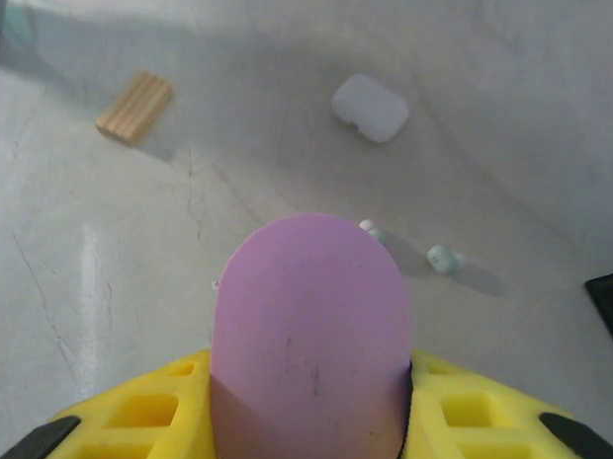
Determine whether the green earbuds at pixel column 442, row 259 is located at a distance greater than 50 centimeters from the camera. Return JSON.
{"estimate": false}
How much farther into the scene does pixel column 531, row 177 lie than the purple pebble-shaped charging case at pixel column 308, row 326? (in centimeters) Return JSON.
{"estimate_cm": 24.6}
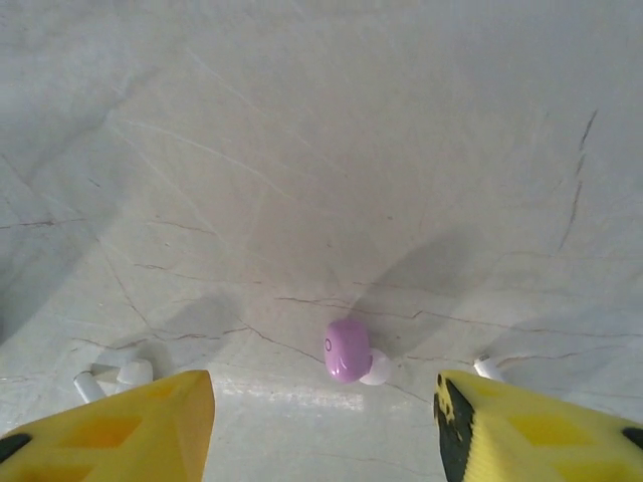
Determine whether the white earbud at pixel column 137, row 372 is located at a distance greater than 20 centimeters from the camera. Return JSON.
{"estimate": false}
